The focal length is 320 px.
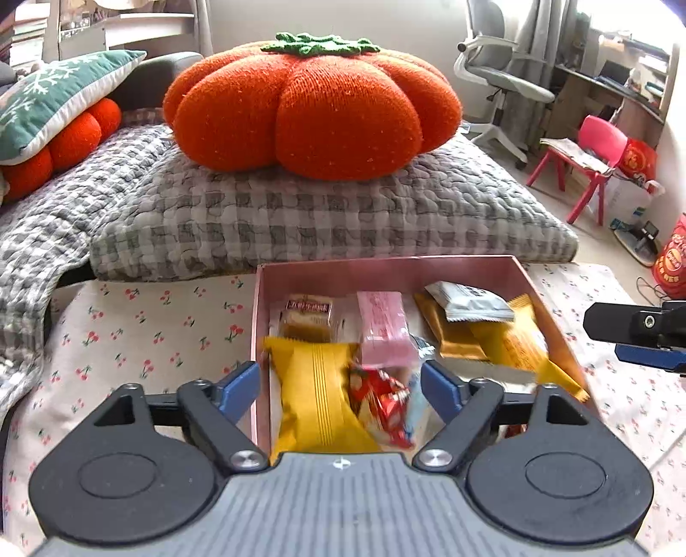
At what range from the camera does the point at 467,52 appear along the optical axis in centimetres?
119.9

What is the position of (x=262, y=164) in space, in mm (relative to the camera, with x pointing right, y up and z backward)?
(-74, 122, -285)

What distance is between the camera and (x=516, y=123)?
62.25 inches

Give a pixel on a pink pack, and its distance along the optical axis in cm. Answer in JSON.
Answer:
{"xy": [381, 327], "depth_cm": 22.3}

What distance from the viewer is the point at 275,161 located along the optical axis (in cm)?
28.1

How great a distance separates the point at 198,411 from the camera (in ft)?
0.251

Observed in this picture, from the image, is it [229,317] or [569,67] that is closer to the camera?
[229,317]

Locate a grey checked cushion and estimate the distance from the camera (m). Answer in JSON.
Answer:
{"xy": [326, 218], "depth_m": 0.307}

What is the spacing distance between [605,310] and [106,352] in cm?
36.2

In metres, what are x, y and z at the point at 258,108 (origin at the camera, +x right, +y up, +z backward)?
(-0.071, 0.159, -0.239)

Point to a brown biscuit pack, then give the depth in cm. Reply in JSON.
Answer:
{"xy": [308, 315], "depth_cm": 25.3}

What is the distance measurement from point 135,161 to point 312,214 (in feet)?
1.146

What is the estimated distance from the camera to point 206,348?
249 millimetres

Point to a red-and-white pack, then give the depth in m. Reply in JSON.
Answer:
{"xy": [381, 402], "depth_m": 0.179}

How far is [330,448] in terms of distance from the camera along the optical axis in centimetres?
16.3

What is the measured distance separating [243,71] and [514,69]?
2042mm

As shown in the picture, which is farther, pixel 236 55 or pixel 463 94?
pixel 463 94

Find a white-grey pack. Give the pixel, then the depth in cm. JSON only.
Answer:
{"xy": [470, 302], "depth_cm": 23.9}

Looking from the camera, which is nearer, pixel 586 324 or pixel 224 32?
pixel 586 324

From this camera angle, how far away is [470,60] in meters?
1.241

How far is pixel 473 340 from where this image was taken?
230mm

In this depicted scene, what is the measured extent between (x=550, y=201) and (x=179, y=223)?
155.0cm

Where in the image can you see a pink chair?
[602,139]
